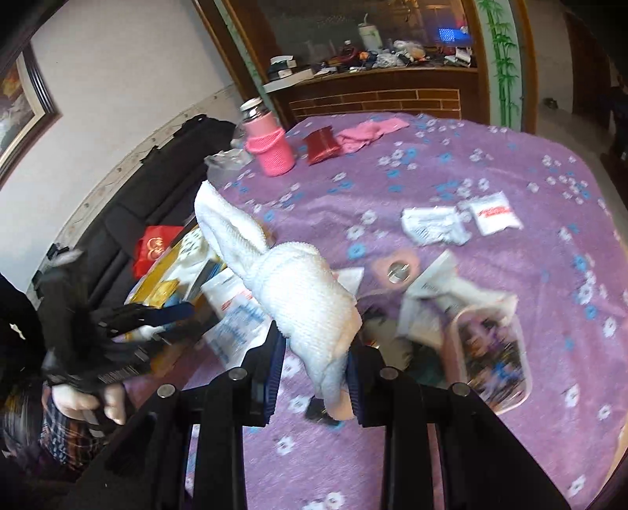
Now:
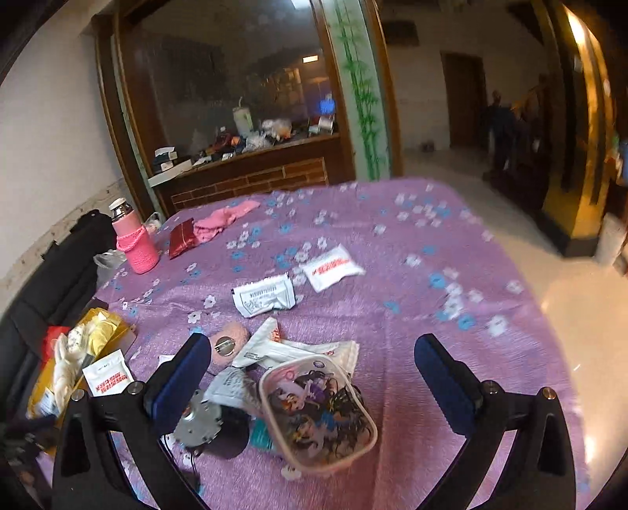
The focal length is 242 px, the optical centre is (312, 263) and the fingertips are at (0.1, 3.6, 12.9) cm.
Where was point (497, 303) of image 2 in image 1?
[613, 306]
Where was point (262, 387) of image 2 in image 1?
[455, 328]
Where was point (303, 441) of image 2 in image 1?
[479, 386]
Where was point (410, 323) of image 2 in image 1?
[555, 295]
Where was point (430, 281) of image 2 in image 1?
[575, 261]
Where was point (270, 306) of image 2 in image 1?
[440, 238]
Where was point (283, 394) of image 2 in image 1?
[471, 339]
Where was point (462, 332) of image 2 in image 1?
[586, 320]
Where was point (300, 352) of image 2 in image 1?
[481, 297]
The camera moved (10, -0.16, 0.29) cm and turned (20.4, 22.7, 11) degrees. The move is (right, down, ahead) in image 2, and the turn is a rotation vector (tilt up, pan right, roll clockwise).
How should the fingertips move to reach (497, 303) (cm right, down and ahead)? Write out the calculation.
In image 1: (613, 306)
Lens distortion: too large to triangulate
Estimated depth ≈ 22.8 cm
Right of the camera ≈ 22.5 cm
Down from the camera ≈ 4.9 cm
From the fingertips = (right, down, depth) − fingertips = (22.5, 4.9, 22.8) − (0.1, 3.6, 12.9) = (22.4, 1.3, 9.9) cm
Between the fingers? no
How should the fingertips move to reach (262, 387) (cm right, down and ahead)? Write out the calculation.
In image 1: (455, 328)
Lens distortion: too large to triangulate
Estimated depth ≈ 17.0 cm
Right of the camera ≈ -4.0 cm
Down from the camera ≈ 9.8 cm
From the fingertips = (right, down, depth) − fingertips = (-4.0, 9.8, 17.0) − (0.1, 3.6, 12.9) = (-4.1, 6.2, 4.1) cm
Between the fingers? no
